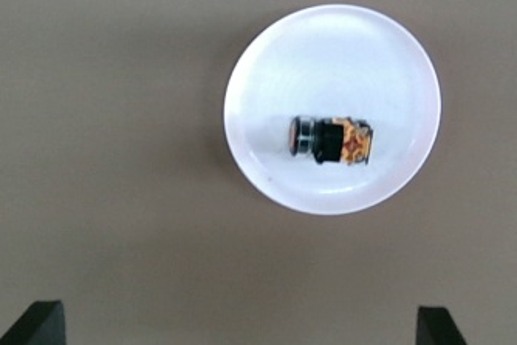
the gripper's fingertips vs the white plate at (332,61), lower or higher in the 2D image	Lower.
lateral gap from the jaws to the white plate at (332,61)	Right 5.4 cm.
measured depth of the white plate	51.4 cm.
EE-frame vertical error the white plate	Up 5.5 cm.
